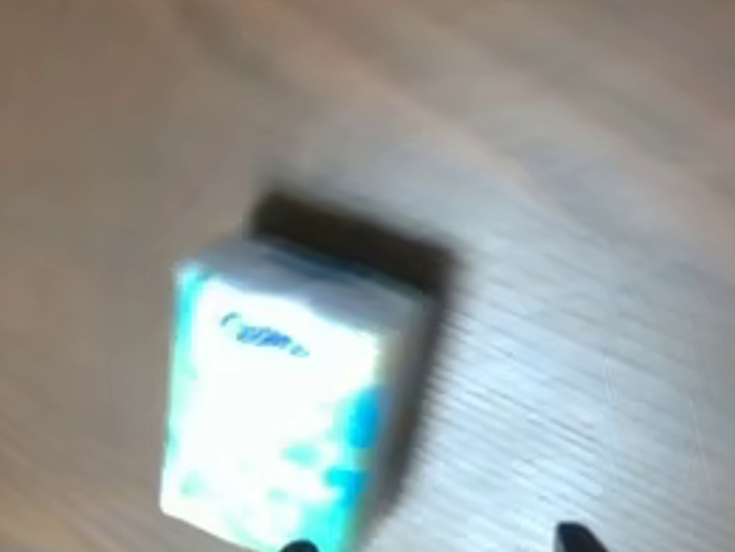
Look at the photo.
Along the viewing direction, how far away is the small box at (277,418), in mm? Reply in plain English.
The small box at (277,418) sits 207 mm from the camera.
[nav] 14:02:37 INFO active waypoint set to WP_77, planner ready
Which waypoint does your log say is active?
The active waypoint is WP_77.
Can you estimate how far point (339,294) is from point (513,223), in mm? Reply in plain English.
The segment joining point (513,223) and point (339,294) has a length of 42 mm.
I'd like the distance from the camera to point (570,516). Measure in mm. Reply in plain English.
Point (570,516) has a depth from the camera of 218 mm.
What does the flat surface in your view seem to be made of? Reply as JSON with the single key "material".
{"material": "wood"}
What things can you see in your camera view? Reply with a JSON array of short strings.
["white and teal packet", "wood-grain surface", "dark gripper tips"]
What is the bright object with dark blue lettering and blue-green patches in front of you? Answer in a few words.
A small box-shaped packet
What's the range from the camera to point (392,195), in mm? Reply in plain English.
Seen from the camera, point (392,195) lies at a depth of 209 mm.
